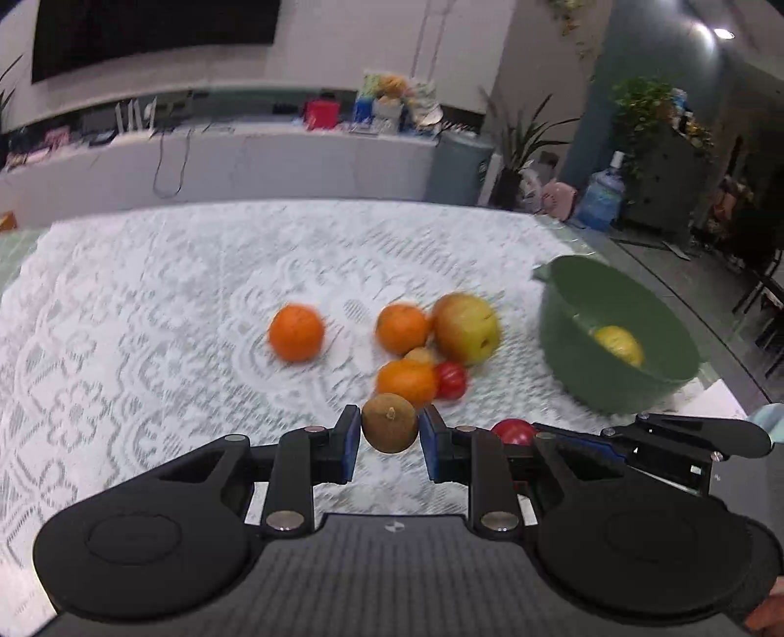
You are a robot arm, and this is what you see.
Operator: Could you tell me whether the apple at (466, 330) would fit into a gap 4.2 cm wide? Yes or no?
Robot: no
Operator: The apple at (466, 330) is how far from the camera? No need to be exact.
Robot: 29 cm
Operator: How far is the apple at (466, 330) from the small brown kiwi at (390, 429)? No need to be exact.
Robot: 17 cm
